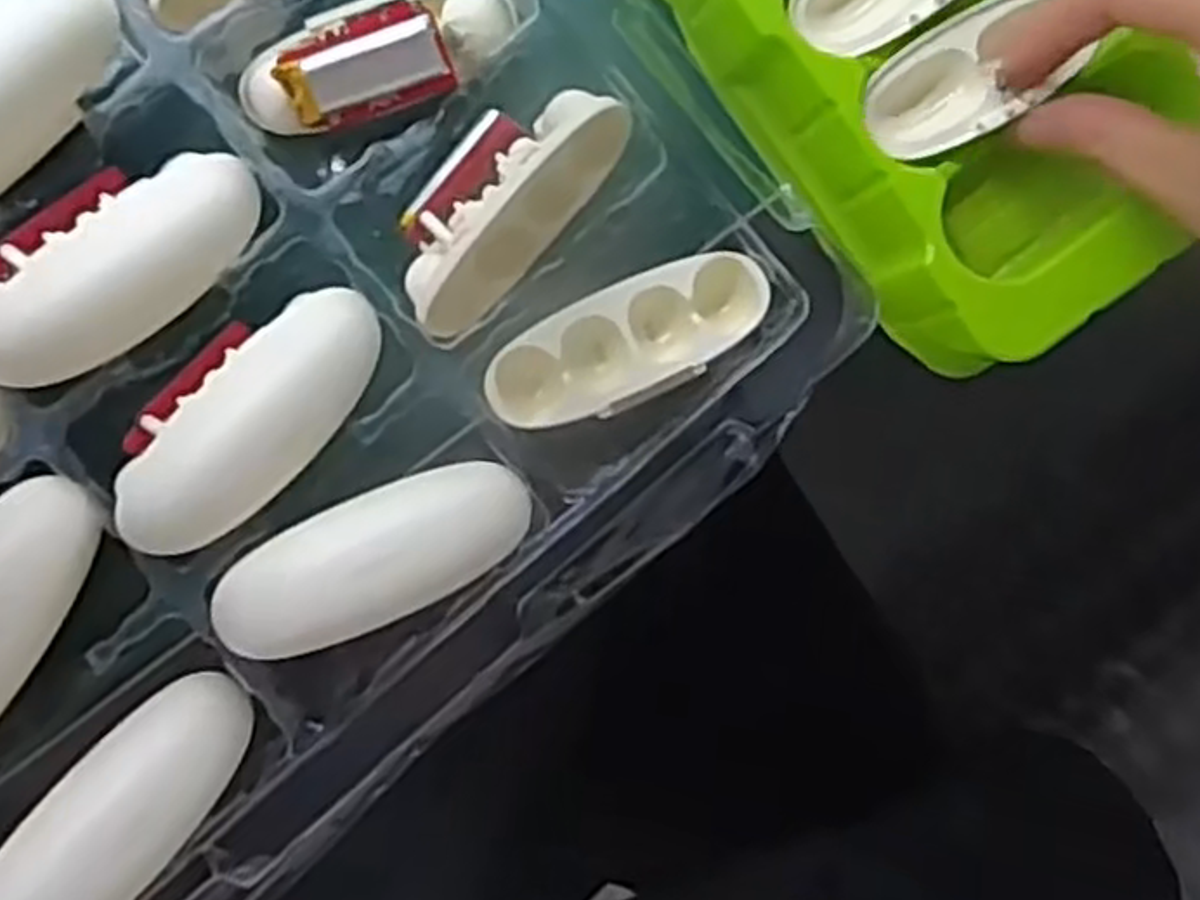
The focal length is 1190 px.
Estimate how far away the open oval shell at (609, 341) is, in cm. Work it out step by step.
Edge pixels: (489, 407), (767, 278)
Physical size ≈ 6.9 cm
Apparent size = √((767 − 489)² + (407 − 278)²) = 306 px
Depth = focal length × physical size / apparent size = 1190 × 6.9 / 306 = 26.8 cm
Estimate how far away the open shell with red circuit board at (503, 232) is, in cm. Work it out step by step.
Edge pixels: (616, 99), (418, 327)
Physical size ≈ 6.8 cm
Apparent size = √((616 − 418)² + (327 − 99)²) = 302 px
Depth = focal length × physical size / apparent size = 1190 × 6.8 / 302 = 26.8 cm
